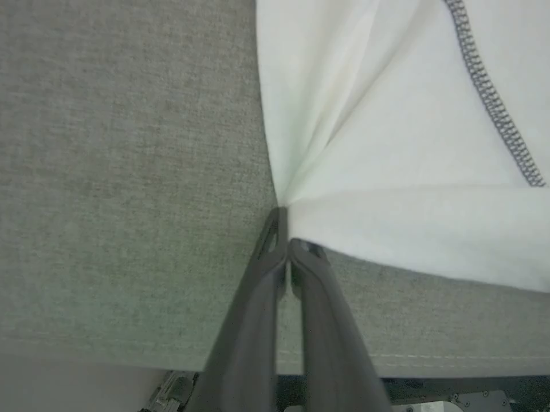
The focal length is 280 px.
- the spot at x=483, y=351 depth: 0.164 m
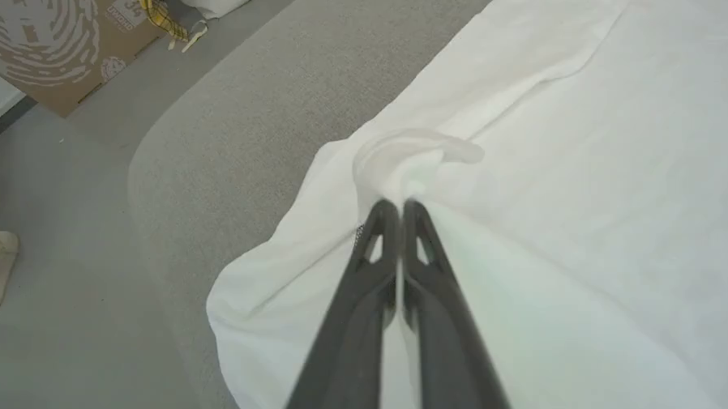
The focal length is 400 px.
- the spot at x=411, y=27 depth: 0.355 m
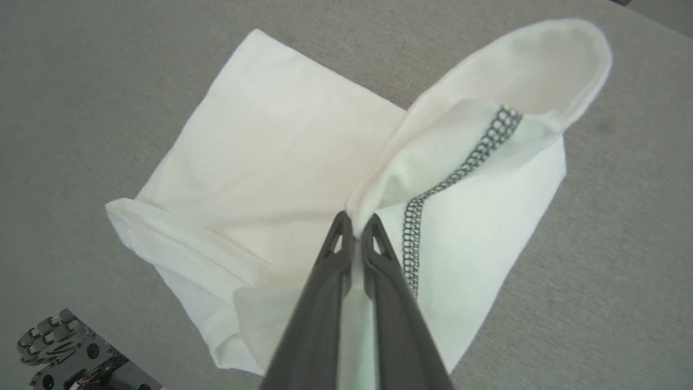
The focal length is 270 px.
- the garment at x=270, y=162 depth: 0.196 m
